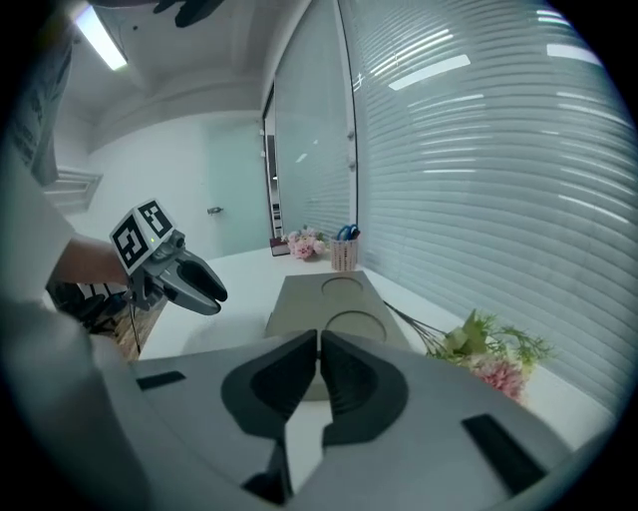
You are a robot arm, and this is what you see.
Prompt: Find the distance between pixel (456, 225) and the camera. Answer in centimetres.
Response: 24.6 cm

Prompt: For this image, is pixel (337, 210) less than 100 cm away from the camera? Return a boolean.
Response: true

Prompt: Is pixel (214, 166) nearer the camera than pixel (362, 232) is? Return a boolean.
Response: false

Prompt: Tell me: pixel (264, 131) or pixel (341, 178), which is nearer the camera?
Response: pixel (341, 178)

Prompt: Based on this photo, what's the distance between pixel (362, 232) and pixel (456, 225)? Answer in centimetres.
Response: 28.4 cm

